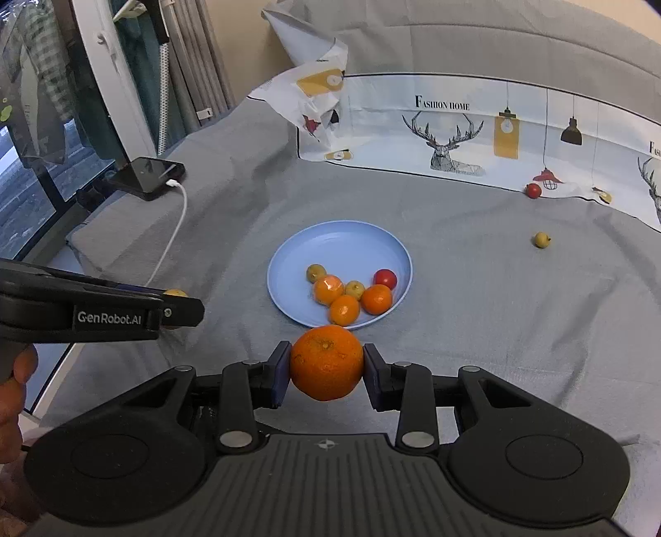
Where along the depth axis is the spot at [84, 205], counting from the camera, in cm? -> 171.3 centimetres
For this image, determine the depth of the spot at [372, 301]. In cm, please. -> 36.6 centimetres
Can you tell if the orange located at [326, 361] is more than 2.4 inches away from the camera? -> Yes
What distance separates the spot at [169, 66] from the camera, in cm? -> 63.6 centimetres
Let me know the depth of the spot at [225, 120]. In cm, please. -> 51.6 centimetres
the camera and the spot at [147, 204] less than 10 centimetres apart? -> No
